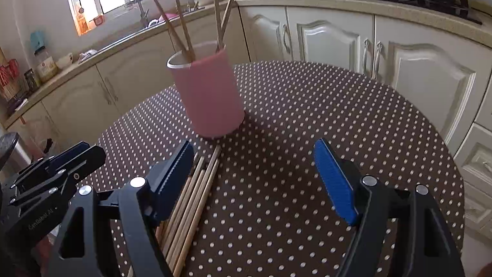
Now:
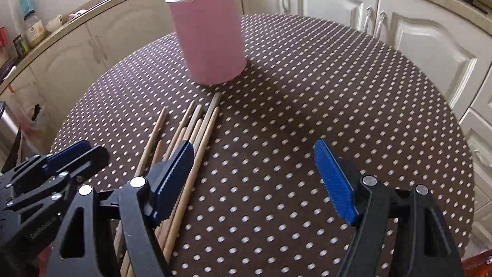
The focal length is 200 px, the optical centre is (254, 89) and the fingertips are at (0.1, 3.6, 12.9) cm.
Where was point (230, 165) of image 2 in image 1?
[228, 210]
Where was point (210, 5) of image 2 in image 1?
[207, 70]
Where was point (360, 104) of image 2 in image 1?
[351, 143]
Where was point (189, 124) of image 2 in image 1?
[193, 174]
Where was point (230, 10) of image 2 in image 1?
[225, 73]
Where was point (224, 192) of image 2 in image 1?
[223, 231]
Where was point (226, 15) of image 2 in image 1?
[222, 77]
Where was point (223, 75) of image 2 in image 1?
[223, 129]
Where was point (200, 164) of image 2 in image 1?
[203, 208]
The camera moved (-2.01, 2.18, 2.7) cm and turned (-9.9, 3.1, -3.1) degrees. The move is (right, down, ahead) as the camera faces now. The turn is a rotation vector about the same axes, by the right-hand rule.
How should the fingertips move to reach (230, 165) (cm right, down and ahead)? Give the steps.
Match in image 1: (228, 210)
Lens distortion: too large to triangulate
Estimated depth ≈ 15.8 cm
Right of the camera ≈ -2.0 cm
Down from the camera ≈ 6.4 cm
Offset = (right, down, depth) - fingertips = (-2.0, 6.4, 15.8) - (0.1, 3.6, 12.9) = (-2.1, 2.8, 2.9) cm
Between the fingers? no
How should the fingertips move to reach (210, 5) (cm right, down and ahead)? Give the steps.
Match in image 1: (207, 70)
Lens distortion: too large to triangulate
Estimated depth ≈ 18.3 cm
Right of the camera ≈ -4.3 cm
Down from the camera ≈ -8.2 cm
Offset = (right, down, depth) - fingertips = (-4.3, -8.2, 18.3) - (0.1, 3.6, 12.9) = (-4.4, -11.8, 5.4) cm
Between the fingers? no
